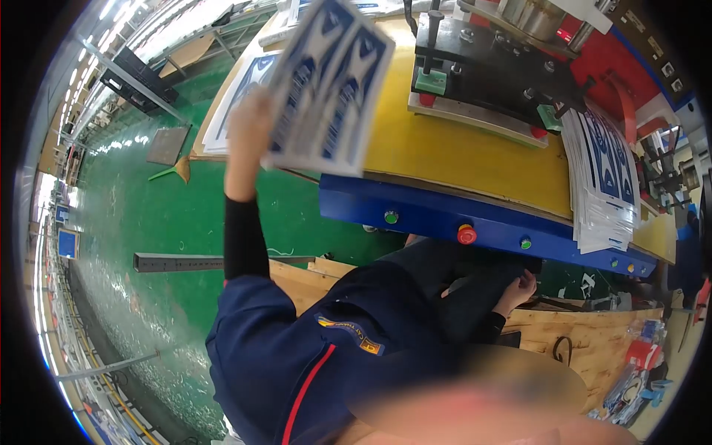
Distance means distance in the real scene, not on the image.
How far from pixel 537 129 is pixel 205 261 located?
0.754m

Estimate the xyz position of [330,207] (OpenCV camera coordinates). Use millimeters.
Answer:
(-81, -38, 464)

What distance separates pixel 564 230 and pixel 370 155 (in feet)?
1.560

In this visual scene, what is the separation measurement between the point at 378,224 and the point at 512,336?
59.0 centimetres

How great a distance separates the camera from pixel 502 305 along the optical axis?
0.472 m

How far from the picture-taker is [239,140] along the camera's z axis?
23.8 cm

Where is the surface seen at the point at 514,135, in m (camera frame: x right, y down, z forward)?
(0.284, -0.177, 0.358)

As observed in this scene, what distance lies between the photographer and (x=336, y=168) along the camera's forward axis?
41.0 cm

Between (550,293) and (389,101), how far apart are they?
5.707 ft

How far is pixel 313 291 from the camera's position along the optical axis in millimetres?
667

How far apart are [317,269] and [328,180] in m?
0.875

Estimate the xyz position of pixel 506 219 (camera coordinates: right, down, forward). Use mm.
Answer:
(280, -14, 409)

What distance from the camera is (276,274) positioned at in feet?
2.205

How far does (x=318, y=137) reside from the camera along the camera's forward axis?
1.255 ft

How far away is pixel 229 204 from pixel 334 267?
94.5 cm

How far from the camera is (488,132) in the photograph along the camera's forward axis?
14.73 inches

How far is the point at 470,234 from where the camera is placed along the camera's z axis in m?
0.421

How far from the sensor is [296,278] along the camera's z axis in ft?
2.189
